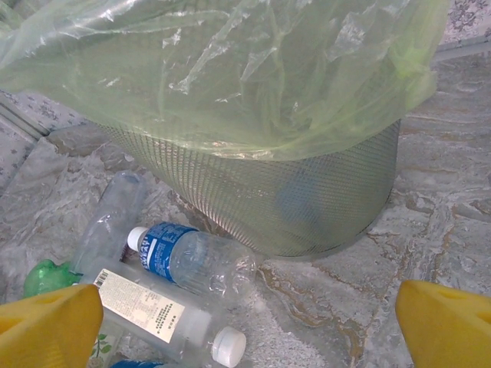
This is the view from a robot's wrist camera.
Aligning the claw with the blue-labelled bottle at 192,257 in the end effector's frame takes 0.05 m to the left and 0.12 m down.
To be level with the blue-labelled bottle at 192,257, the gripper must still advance 0.17 m.
